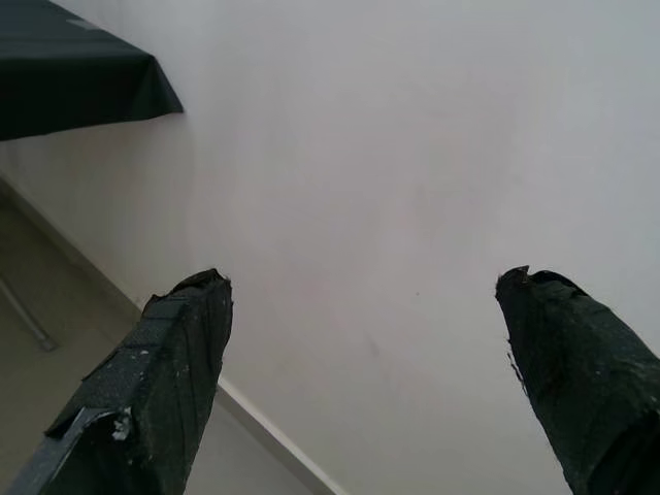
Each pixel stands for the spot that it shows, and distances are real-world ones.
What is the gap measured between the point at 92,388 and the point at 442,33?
394 mm

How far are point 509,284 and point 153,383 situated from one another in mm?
80

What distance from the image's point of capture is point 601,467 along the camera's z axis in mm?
67

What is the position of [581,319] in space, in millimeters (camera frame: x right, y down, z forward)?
(45, 14, 75)

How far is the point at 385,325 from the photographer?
1.749 ft

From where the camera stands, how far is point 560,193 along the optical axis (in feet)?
1.178

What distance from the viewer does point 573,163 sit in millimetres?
346

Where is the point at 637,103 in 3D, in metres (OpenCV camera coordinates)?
(0.226, -0.103, 0.308)

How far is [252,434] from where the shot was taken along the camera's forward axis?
850 mm

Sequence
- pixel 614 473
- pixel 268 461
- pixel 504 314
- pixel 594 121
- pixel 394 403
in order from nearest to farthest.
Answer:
pixel 614 473 < pixel 504 314 < pixel 594 121 < pixel 394 403 < pixel 268 461

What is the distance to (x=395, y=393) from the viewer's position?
22.48 inches

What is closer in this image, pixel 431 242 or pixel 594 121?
pixel 594 121

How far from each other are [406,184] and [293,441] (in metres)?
0.587

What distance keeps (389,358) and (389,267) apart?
0.136 metres

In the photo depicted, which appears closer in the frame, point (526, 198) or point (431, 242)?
point (526, 198)

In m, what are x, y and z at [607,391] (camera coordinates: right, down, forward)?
(0.043, 0.023, 0.064)

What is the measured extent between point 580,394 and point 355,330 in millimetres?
507

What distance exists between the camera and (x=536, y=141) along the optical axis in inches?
14.01

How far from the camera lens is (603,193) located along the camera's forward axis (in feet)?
1.119

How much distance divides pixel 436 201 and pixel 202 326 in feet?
1.230

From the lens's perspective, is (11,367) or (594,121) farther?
(11,367)

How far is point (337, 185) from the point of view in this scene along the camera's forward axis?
0.496m

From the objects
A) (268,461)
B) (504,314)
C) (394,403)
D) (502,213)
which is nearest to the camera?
(504,314)
